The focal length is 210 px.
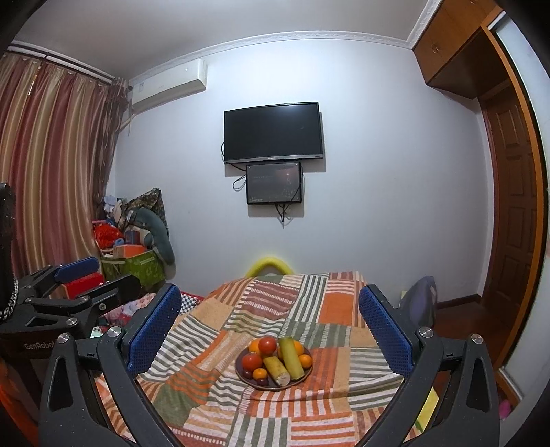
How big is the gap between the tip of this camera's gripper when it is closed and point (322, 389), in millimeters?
402

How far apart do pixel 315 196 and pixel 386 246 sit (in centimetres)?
66.7

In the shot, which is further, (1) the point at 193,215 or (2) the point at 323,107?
(1) the point at 193,215

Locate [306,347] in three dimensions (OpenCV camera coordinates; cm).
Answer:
(10.8, 34.4, 53.6)

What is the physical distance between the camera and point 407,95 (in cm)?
122.3

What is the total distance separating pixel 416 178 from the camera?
1313 mm

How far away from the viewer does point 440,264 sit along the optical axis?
1343 millimetres

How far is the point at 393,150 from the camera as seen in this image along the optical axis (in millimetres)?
1324

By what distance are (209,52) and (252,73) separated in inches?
22.94

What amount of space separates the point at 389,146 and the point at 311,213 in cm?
80.9

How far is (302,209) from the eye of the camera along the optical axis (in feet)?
4.954

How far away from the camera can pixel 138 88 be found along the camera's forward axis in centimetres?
150.3

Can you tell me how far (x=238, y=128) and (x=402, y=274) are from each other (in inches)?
67.21

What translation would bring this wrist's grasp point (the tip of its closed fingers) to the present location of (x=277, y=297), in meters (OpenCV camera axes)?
(0.033, 0.225, 0.637)

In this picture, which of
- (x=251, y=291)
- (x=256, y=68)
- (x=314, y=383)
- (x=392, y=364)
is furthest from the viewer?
(x=256, y=68)

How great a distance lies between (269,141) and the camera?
1423mm

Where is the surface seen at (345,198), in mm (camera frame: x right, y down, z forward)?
(547, -209, 1443)

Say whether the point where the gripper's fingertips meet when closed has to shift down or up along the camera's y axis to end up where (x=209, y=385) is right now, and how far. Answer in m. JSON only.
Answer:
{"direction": "down", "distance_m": 0.313}

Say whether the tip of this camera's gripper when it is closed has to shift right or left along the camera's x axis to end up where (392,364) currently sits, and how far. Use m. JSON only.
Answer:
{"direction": "right", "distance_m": 0.061}

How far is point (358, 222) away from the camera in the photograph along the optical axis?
1.445 m

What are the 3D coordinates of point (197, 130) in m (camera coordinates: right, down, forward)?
(-0.594, -0.818, 1.580)

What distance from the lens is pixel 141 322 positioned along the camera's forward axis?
0.285 feet

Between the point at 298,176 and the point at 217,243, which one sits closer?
the point at 298,176

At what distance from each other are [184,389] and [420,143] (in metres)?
1.955

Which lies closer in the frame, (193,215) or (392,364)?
(392,364)

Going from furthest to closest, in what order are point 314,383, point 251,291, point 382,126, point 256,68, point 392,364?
1. point 256,68
2. point 382,126
3. point 251,291
4. point 314,383
5. point 392,364

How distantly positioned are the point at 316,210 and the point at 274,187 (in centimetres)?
34.3
